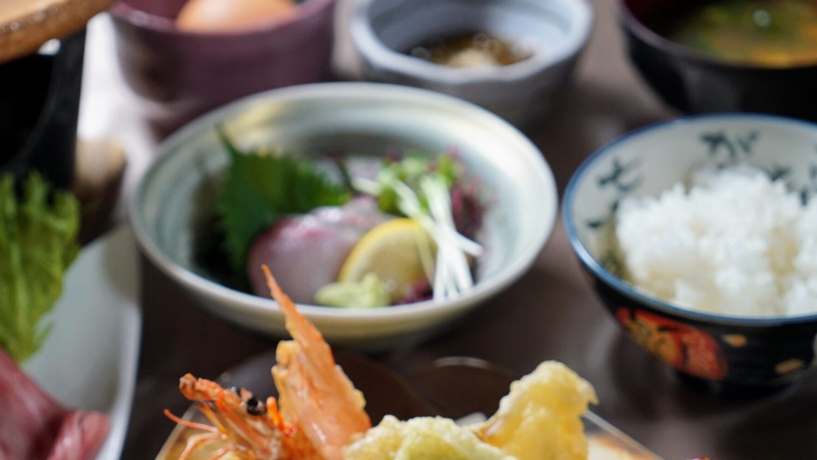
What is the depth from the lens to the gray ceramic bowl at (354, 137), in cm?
74.1
